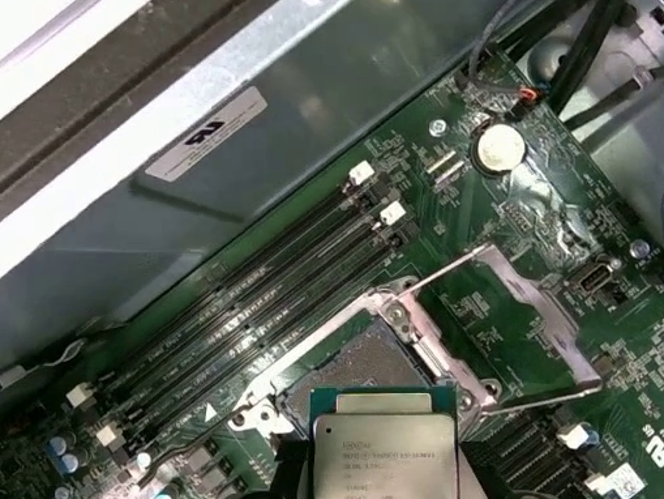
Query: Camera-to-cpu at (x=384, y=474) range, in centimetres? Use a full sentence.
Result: Looking through the camera, the cpu at (x=384, y=474) is about 15.2 centimetres away.
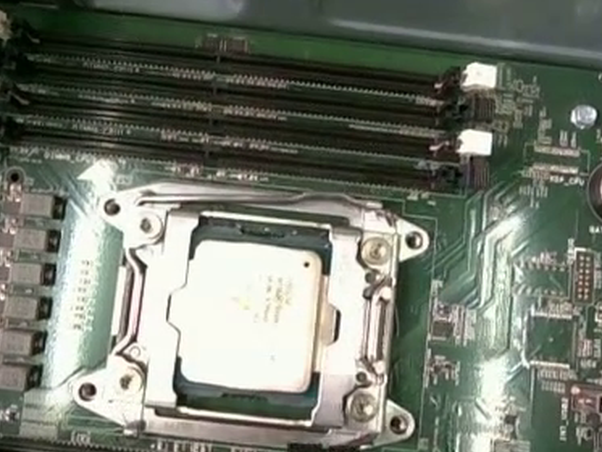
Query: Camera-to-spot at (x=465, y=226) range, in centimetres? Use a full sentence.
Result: Looking through the camera, the spot at (x=465, y=226) is about 20.3 centimetres away.
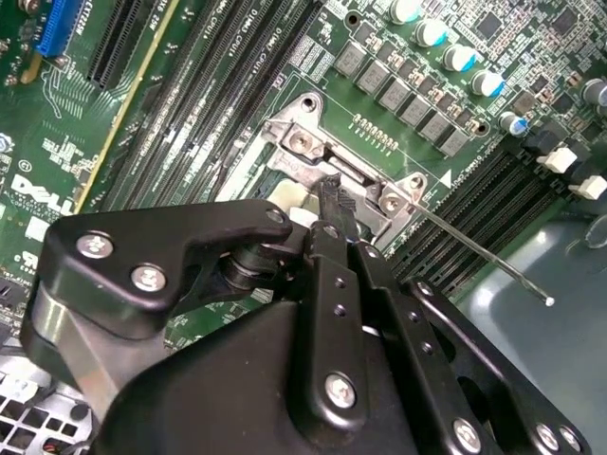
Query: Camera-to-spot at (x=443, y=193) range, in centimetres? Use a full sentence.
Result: Looking through the camera, the spot at (x=443, y=193) is about 16.2 centimetres away.
